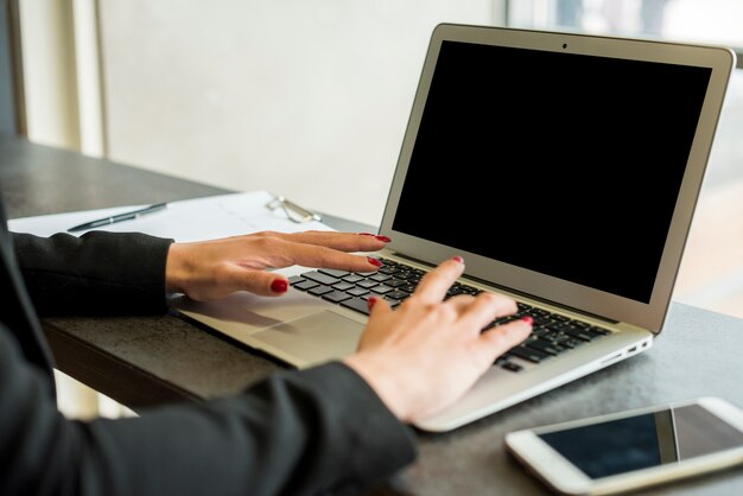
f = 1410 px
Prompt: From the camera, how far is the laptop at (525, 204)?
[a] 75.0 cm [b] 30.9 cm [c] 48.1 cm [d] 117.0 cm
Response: d

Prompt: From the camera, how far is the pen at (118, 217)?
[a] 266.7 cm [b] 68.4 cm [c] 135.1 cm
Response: c

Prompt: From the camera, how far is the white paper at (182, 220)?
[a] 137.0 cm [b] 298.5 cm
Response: a

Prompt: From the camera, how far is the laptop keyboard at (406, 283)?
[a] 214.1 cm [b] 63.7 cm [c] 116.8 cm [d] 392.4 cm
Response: c

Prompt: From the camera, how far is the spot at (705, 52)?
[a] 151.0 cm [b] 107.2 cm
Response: b

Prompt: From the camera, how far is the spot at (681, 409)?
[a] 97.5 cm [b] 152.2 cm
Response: a

